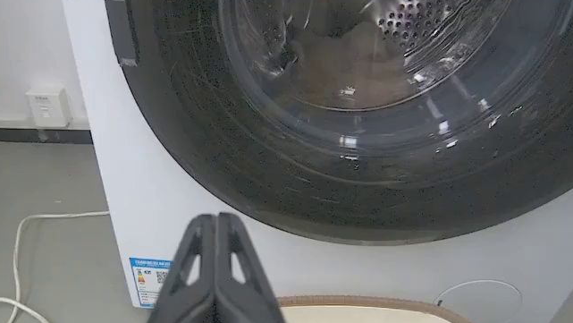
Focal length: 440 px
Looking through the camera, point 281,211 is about 50 cm away.
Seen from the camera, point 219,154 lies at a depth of 47 cm.
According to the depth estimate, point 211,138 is 46 cm from the camera.
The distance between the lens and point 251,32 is 46 cm.
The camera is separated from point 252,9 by 45 cm.
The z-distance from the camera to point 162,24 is 40 cm.
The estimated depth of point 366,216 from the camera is 49 cm.
